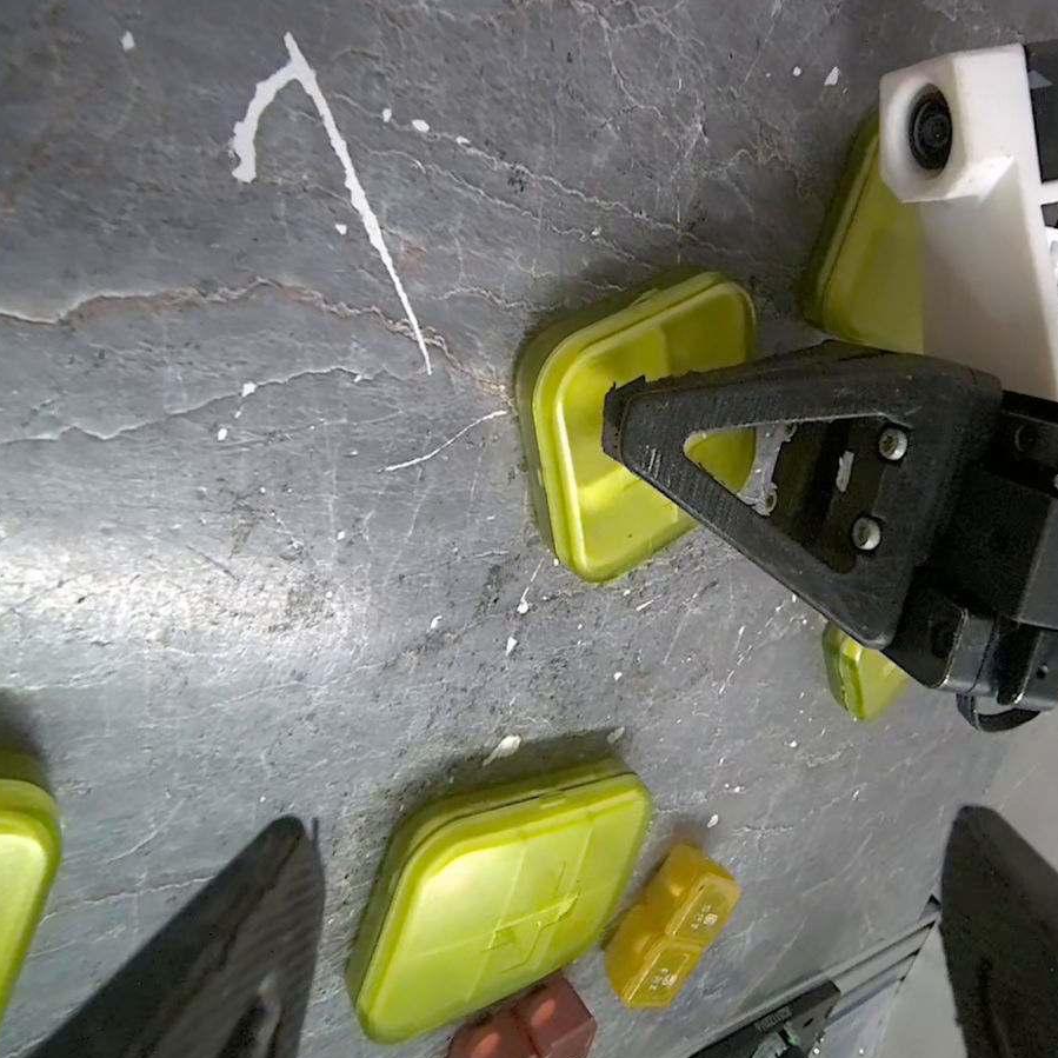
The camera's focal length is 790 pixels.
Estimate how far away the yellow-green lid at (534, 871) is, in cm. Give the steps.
True size: about 10.0 cm
Opposite edges: (351, 954), (648, 820)
Apparent size = sqrt((648 - 351)^2 + (954 - 820)^2) = 326 px
Depth = focal length * true size / apparent size = 790 * 10.0 / 326 = 24.2 cm
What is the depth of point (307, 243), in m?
0.152
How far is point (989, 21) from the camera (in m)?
0.271
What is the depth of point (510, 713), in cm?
24.3
